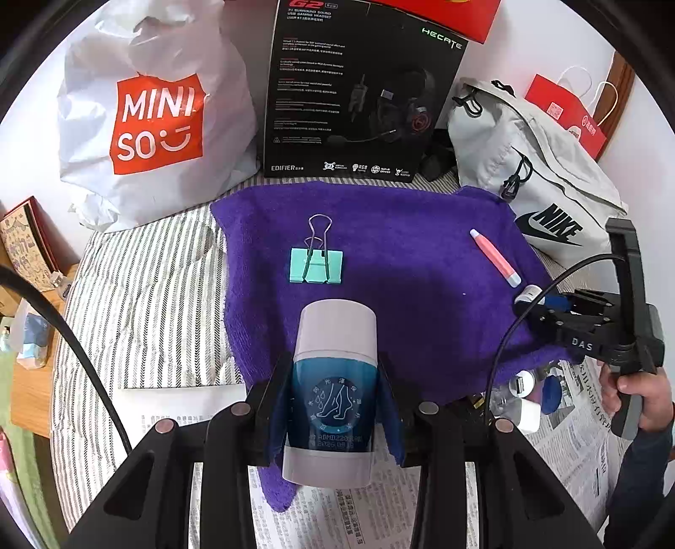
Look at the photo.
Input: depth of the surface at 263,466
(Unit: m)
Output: I'd say 0.062 m.
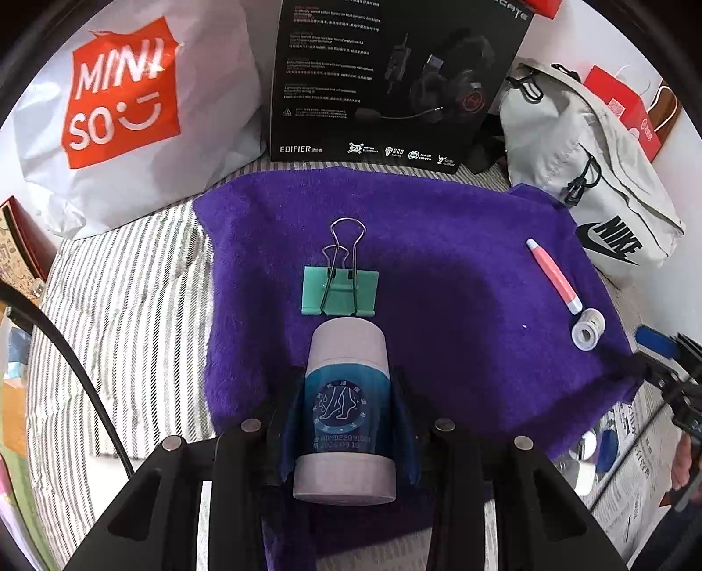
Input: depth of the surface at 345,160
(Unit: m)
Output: I'd say 0.240 m.
